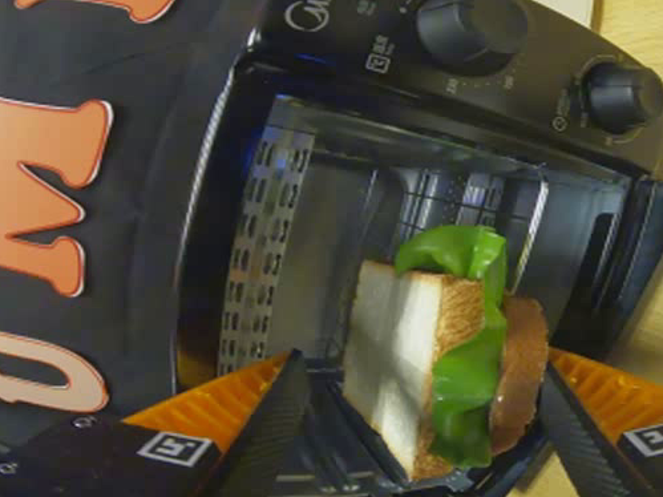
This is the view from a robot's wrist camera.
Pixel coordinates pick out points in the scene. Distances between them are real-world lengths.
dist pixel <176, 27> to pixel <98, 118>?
16.9 cm

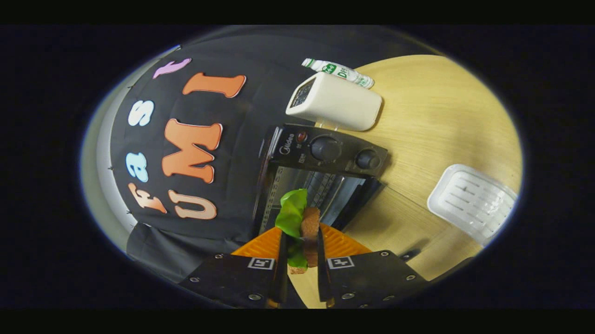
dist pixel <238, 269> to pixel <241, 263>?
0.8 cm

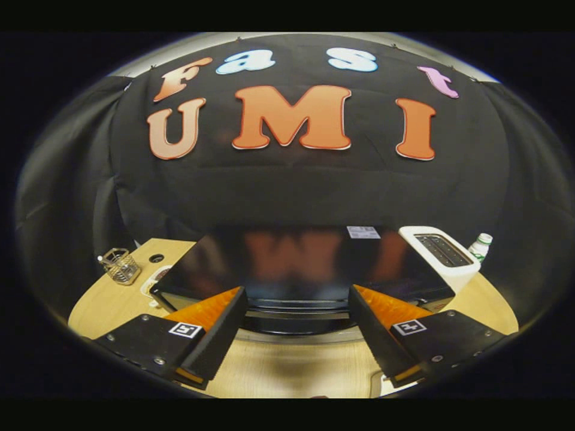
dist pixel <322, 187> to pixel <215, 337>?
57.0 cm

